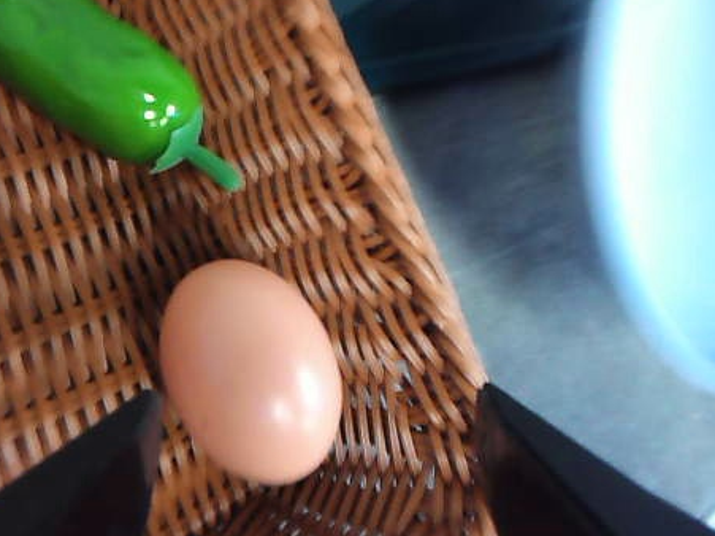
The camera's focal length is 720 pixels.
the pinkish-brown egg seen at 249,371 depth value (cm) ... 17.7
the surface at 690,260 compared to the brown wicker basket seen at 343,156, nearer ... brown wicker basket seen at 343,156
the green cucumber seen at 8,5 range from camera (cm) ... 17.0
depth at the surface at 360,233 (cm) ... 19.9
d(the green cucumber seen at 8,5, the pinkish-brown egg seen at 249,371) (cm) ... 10.7
